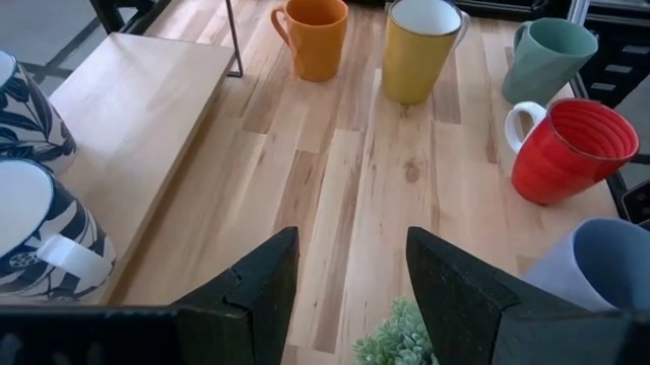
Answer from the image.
- TCP lateral offset to the pale blue mug seen at (592, 270): right 24.0 centimeters
- the blue-patterned mug seen at (37, 140) from gripper fingertips: 35.0 centimeters
- lens-to-pale blue mug seen at (592, 270) distance: 30.7 centimeters
- the pale blue mug seen at (592, 270) vertical displacement from fingertip boresight, wrist camera: down 12.5 centimeters
